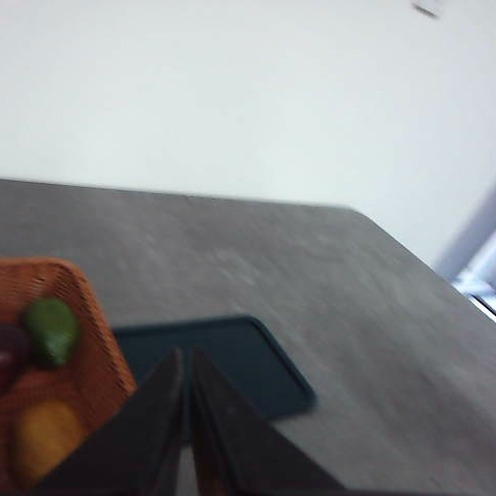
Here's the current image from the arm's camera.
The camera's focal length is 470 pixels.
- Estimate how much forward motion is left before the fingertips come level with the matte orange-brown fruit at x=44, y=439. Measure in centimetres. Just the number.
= 18.9
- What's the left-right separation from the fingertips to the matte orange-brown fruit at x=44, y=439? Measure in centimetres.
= 11.2 to the left
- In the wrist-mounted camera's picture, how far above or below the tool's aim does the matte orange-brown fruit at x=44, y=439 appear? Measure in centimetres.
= 19.9 down
